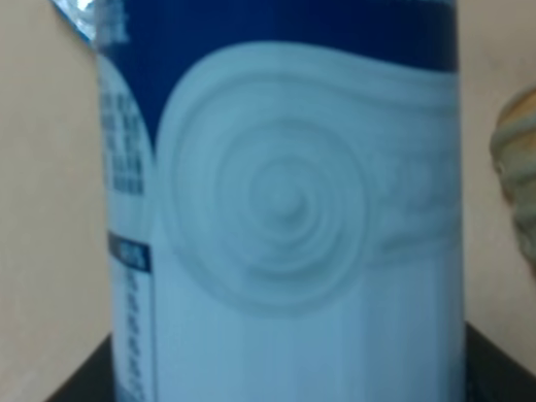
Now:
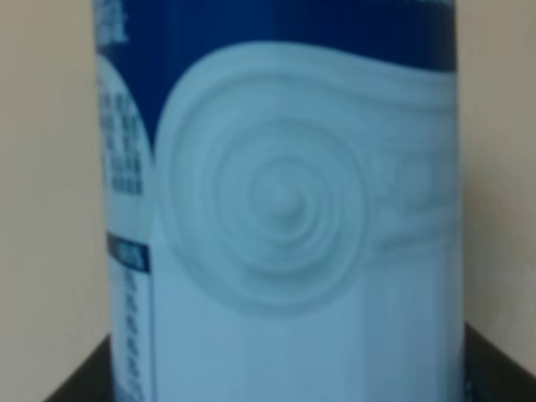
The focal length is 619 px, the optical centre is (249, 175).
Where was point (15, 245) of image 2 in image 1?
out of view
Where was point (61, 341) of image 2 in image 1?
out of view
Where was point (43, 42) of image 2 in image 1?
[92, 328]
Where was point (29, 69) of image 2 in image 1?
[78, 352]
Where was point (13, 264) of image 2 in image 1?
out of view
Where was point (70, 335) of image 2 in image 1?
out of view
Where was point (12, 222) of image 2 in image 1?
out of view
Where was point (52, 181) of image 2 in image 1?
out of view
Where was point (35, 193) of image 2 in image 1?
out of view
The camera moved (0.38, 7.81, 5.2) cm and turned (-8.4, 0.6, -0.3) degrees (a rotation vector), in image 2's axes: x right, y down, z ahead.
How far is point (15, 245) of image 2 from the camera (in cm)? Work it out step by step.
In image 1: out of view, so can't triangulate
Depth by eye ≈ 23.1 cm
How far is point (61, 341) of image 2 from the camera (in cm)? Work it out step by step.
In image 1: out of view, so can't triangulate
Depth by eye ≈ 22.5 cm
